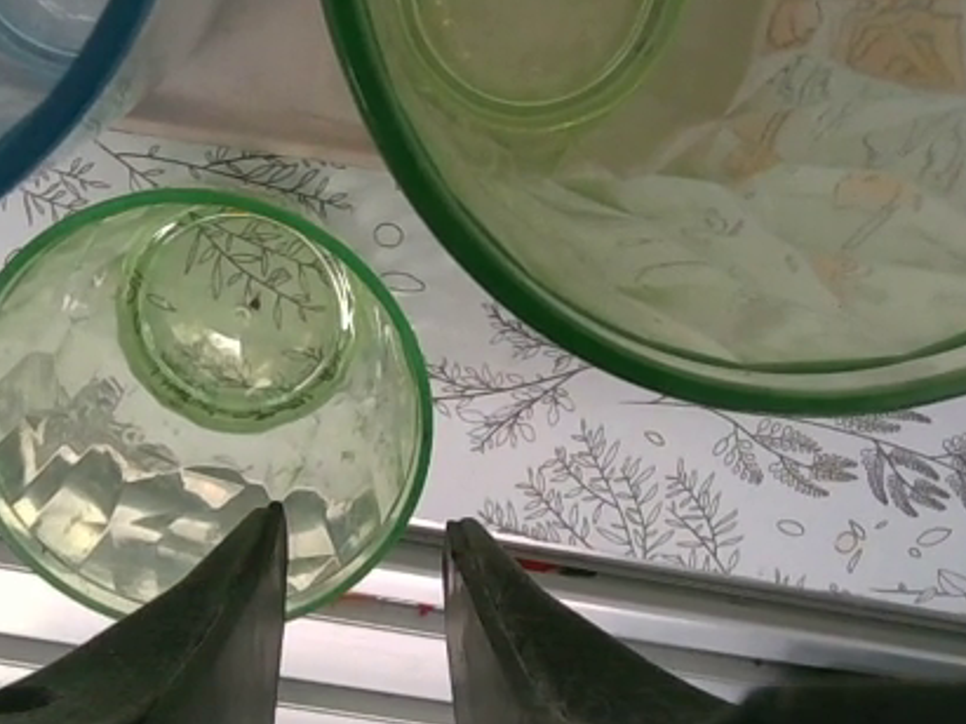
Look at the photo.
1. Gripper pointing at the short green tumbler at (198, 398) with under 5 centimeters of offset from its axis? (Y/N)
Y
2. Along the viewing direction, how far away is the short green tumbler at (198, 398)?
The z-distance from the camera to the short green tumbler at (198, 398) is 18.0 centimeters.
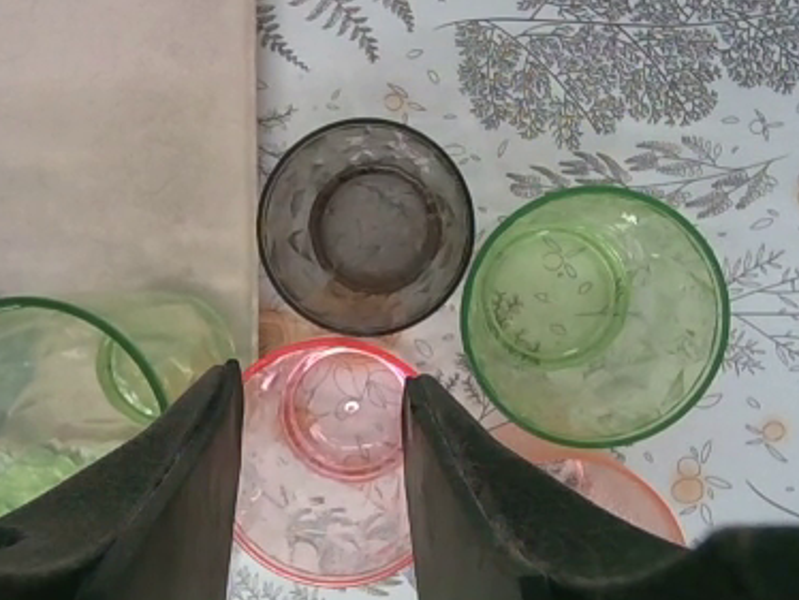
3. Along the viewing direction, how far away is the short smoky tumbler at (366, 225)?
The z-distance from the camera to the short smoky tumbler at (366, 225) is 35.7 centimeters.
